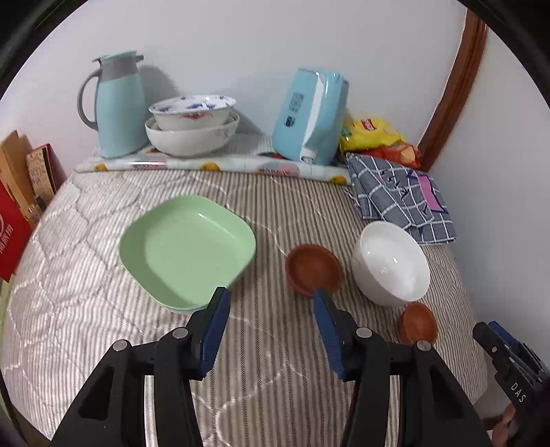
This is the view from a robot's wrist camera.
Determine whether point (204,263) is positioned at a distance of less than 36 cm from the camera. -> Yes
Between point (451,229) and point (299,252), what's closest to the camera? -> Point (299,252)
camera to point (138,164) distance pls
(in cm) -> 32.4 cm
